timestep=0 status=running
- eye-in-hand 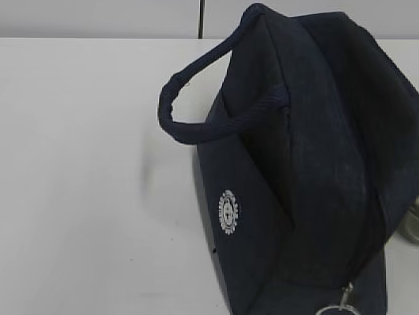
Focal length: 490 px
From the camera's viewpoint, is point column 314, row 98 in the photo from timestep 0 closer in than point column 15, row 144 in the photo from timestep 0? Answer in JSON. {"value": true}
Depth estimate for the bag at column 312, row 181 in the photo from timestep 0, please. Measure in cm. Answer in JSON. {"value_cm": 30}
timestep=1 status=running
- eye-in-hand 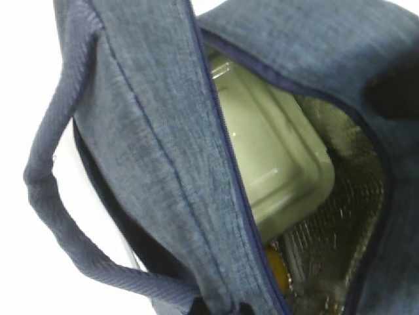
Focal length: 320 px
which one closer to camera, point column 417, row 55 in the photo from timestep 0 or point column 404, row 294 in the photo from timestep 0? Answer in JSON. {"value": "point column 404, row 294 in the photo from timestep 0"}
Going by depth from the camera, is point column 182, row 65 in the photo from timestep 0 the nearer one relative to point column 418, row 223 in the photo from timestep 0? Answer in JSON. {"value": false}
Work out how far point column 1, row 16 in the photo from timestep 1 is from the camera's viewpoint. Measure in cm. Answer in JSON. {"value_cm": 24}
